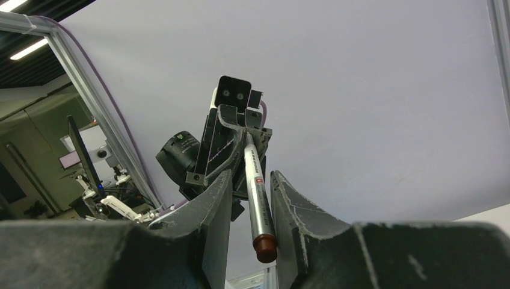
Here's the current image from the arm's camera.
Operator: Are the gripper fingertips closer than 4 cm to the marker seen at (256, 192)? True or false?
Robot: true
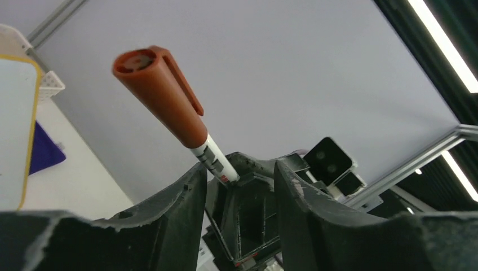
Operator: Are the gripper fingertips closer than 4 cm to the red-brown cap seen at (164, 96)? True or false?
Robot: false
